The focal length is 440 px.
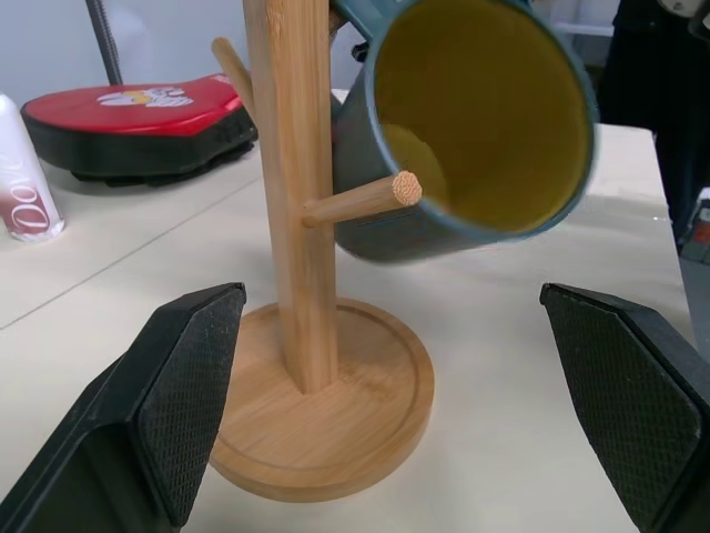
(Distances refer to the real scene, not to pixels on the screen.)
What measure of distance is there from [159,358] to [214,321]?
1.9 centimetres

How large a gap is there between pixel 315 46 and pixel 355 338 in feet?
0.53

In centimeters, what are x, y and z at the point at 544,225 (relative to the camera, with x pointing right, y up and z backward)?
(6.2, 1.4, -14.4)

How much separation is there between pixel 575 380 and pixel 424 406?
13.6 centimetres

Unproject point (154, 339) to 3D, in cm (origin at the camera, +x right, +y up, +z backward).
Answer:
(-3.2, -1.1, -6.9)

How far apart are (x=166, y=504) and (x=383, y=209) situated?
8.5 cm

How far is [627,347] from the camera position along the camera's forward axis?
72 mm

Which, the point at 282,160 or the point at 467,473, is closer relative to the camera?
the point at 282,160

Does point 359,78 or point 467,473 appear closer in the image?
point 359,78

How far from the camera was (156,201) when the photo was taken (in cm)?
42.7

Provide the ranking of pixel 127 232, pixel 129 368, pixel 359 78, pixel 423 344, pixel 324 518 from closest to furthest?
pixel 129 368 < pixel 359 78 < pixel 324 518 < pixel 423 344 < pixel 127 232

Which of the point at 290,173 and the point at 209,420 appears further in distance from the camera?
the point at 290,173

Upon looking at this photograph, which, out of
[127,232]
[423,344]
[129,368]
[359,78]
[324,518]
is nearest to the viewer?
[129,368]

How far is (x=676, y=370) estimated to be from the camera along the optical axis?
63 millimetres

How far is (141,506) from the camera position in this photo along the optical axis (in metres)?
0.06

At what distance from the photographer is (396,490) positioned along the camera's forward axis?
0.19 metres

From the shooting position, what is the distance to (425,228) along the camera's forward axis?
0.457ft

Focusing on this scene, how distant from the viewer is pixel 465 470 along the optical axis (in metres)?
0.20

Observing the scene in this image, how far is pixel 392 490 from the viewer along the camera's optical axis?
0.629 feet

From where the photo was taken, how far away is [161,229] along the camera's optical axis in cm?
38.1

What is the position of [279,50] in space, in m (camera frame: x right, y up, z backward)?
(-0.023, 0.066, -0.132)

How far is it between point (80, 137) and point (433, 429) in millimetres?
382

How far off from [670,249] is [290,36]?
373mm
